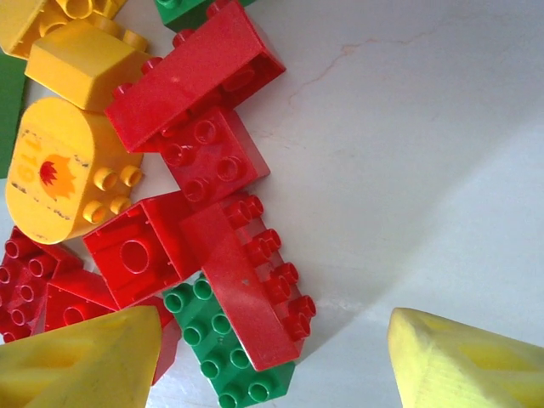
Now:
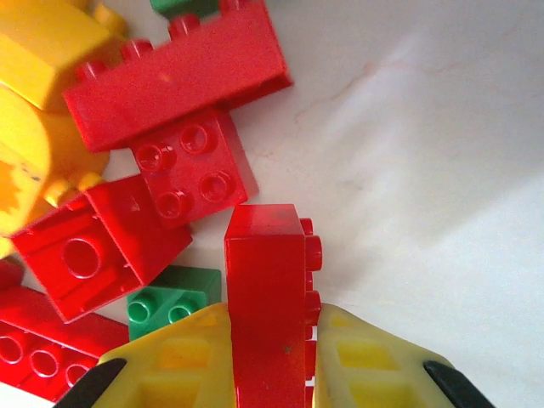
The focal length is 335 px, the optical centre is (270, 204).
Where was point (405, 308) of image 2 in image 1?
[408, 266]
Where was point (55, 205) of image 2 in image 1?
[101, 187]
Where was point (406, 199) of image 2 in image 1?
[395, 160]
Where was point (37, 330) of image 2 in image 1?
[96, 300]
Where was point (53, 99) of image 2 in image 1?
[92, 102]
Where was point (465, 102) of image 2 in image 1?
[437, 65]
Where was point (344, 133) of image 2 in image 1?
[332, 107]
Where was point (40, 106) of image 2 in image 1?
[83, 107]
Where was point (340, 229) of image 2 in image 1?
[338, 194]
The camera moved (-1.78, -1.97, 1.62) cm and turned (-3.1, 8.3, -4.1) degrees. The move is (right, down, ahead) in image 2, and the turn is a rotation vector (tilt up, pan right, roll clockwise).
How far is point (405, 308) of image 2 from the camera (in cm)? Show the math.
Match in image 1: (408, 266)
Lens distortion: small
Without the rotation = (408, 266) rotated by (3.1, -8.3, 4.1) degrees = (349, 252)
Parallax in x = 349 - 405 = -56 px
Pixels from centre = 349 - 270 = 79 px
Depth = (focal length * move right - pixels from centre * move ahead) / parallax = (335 * (-1.78) - 79 * 1.62) / (-56) = (-596.3 - 127.98) / (-56) = -724.28 / (-56) = 12.9 cm
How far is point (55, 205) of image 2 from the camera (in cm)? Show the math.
Match in image 1: (101, 187)
Lens distortion: small
Without the rotation = (101, 187) rotated by (3.1, -8.3, 4.1) degrees = (36, 151)
Parallax in y = 151 - 205 = -54 px
Pixels from centre = 151 - 204 = -53 px
Depth = (focal length * move down - pixels from centre * move ahead) / parallax = (335 * (-1.97) - (-53) * 1.62) / (-54) = (-659.95 - (-85.86)) / (-54) = -574.09 / (-54) = 10.6 cm
